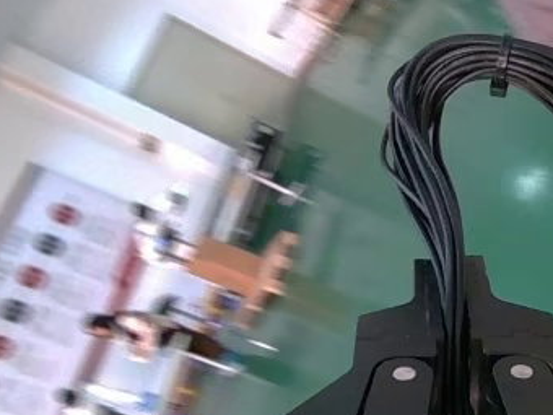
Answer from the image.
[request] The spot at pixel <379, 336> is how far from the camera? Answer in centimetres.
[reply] 13.6 cm
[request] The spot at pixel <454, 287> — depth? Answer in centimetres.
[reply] 14.3 cm
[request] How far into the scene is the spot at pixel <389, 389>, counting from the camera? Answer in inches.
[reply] 4.6 in
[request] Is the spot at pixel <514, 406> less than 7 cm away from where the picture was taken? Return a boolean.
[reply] false
